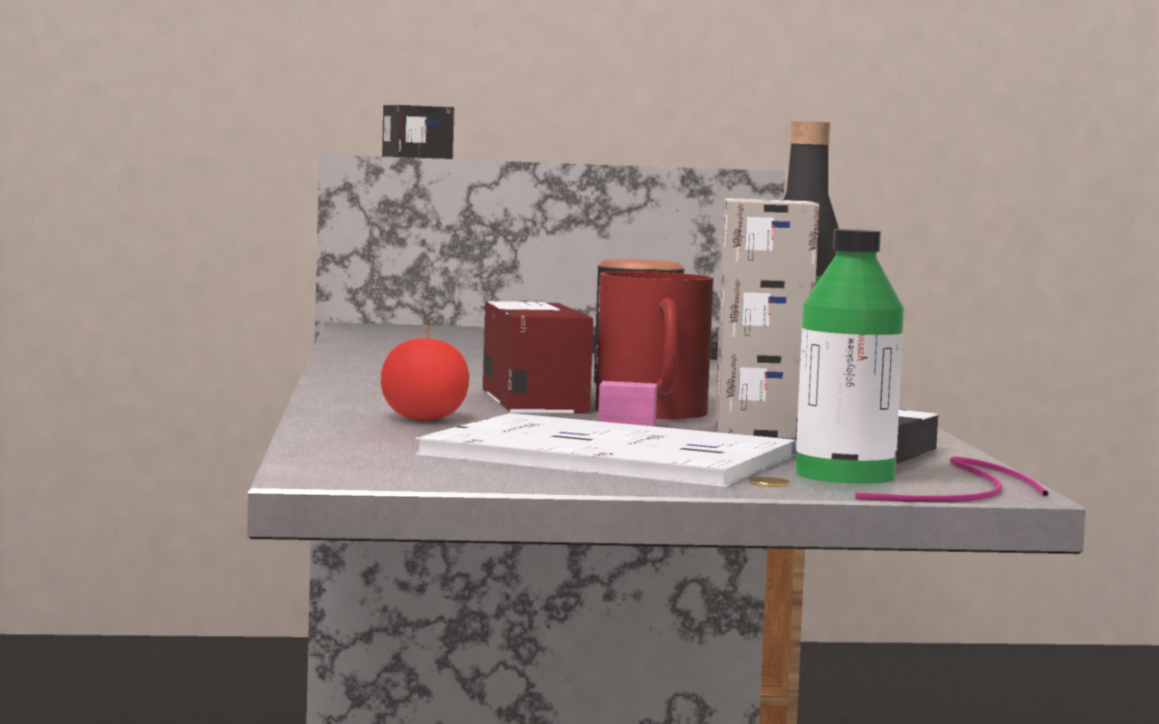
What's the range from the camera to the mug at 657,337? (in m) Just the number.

1.53

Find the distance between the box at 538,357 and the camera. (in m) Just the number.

1.54

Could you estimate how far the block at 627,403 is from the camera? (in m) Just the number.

1.46

